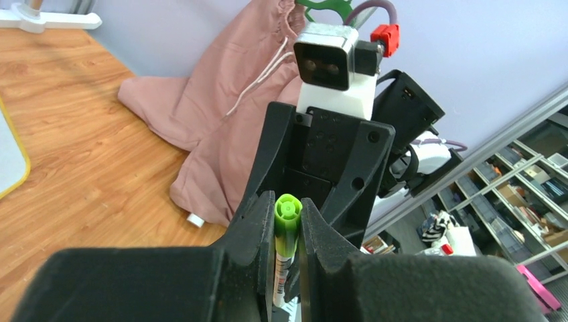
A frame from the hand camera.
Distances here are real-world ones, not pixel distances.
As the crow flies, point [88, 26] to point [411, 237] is 436 cm.
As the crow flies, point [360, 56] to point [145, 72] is 79 cm.
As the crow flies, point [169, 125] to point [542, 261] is 466 cm.
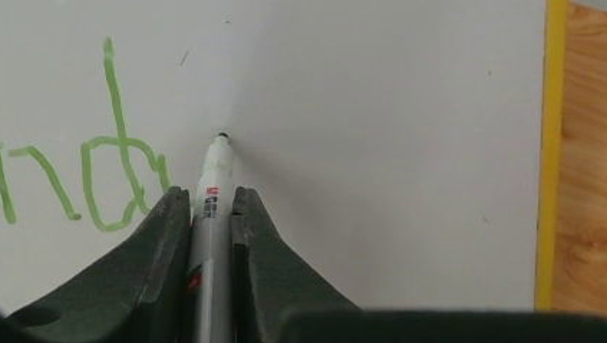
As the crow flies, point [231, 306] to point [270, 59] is 9 cm.
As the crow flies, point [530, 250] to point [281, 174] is 9 cm.
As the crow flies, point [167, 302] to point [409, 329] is 6 cm.
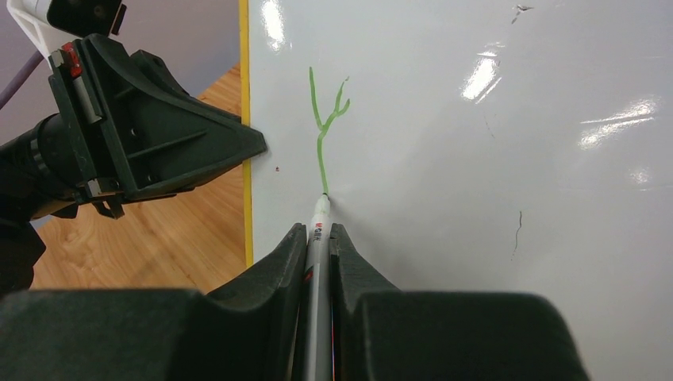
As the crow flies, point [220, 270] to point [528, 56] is 32 cm.
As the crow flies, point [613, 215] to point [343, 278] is 13 cm.
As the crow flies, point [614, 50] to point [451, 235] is 10 cm.
